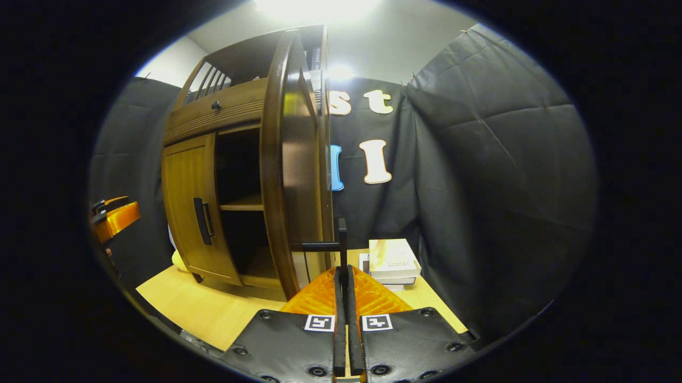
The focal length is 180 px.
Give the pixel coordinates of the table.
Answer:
(213, 309)

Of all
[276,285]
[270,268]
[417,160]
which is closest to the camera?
[276,285]

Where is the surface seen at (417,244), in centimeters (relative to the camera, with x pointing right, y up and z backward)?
(49.2, -37.1, -101.0)

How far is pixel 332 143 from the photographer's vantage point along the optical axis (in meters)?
1.067

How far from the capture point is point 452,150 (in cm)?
68.5

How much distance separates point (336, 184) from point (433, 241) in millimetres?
710

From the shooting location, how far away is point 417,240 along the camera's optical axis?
1019 millimetres

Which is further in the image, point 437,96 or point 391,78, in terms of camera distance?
point 391,78

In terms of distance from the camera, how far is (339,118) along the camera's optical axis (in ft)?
3.516

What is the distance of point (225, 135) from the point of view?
35.6 cm

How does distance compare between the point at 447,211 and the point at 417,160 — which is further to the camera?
the point at 417,160

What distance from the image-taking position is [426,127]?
0.885 m

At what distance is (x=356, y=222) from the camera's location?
1115mm

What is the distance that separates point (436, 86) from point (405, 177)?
710 millimetres

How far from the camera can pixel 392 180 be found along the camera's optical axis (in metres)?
1.109

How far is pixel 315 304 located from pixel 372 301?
33mm

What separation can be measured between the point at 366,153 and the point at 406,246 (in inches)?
27.78

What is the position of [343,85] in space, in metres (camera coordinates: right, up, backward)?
(0.010, 0.997, -1.107)
